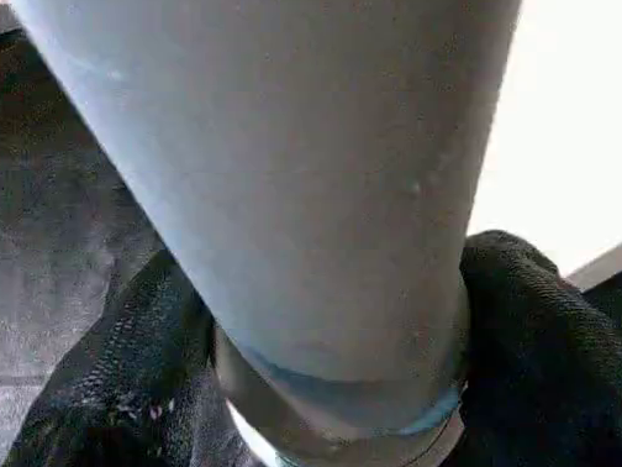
Question: Compute the norm of the vector from pixel (541, 120) to pixel (518, 185).
(a) 6.2 cm
(b) 11.7 cm
(c) 1.8 cm
(d) 3.3 cm
Answer: d

Question: Compute the norm of the vector from pixel (547, 246) to pixel (131, 449).
(a) 14.3 cm
(b) 27.0 cm
(c) 51.0 cm
Answer: a

Question: Compute the norm of the vector from pixel (570, 194) to pixel (95, 179).
(a) 148.8 cm
(b) 37.6 cm
(c) 18.9 cm
(d) 74.7 cm
Answer: c

Question: Determine whether pixel (95, 179) or pixel (570, 194) is closer to the camera.
(a) pixel (95, 179)
(b) pixel (570, 194)
Answer: b

Question: Okay, how far behind pixel (131, 449) does pixel (518, 185) sit?
(a) 2.6 cm
(b) 11.2 cm
(c) 5.4 cm
Answer: b

Question: From the camera, how far is pixel (601, 174)?
(a) 28.1 cm
(b) 6.7 cm
(c) 17.4 cm
(d) 10.8 cm
Answer: c

Question: What is the distance between the camera and pixel (541, 120)?
(a) 18.9 cm
(b) 10.8 cm
Answer: a

Question: How far from the camera would you say pixel (547, 246) is?
(a) 9.8 cm
(b) 16.2 cm
Answer: b

